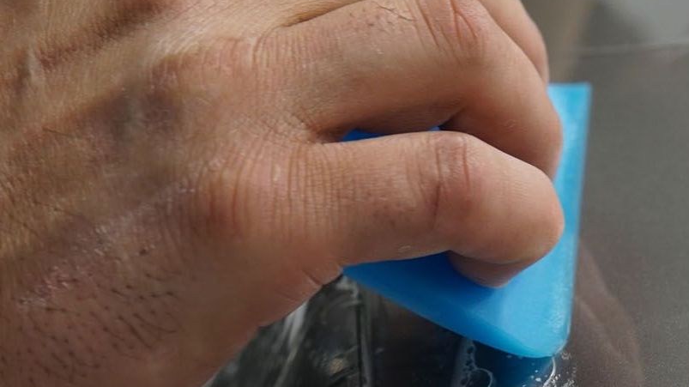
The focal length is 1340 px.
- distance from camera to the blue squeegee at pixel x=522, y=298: 11.4 inches
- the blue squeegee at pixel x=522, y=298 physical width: 2.4 inches
